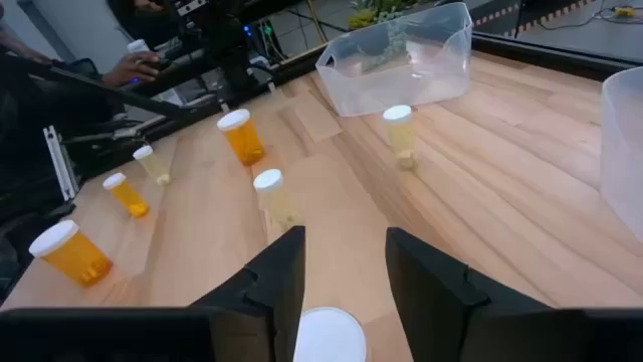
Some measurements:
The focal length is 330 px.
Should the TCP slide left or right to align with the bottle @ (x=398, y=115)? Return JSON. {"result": "right"}
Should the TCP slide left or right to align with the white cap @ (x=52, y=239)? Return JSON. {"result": "left"}
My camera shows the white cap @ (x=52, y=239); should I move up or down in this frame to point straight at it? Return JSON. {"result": "down"}
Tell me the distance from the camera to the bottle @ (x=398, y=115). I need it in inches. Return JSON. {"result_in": 11.8}
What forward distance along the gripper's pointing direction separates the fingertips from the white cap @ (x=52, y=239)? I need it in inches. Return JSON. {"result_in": 7.5}
